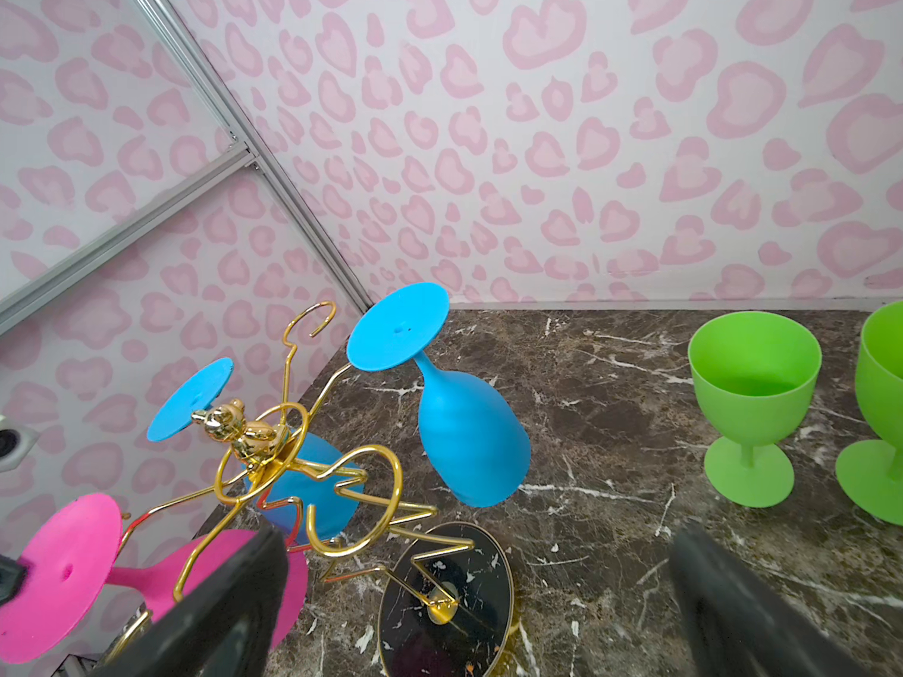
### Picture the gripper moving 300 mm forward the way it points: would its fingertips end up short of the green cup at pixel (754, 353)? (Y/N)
N

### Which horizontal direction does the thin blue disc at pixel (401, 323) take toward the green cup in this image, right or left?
right

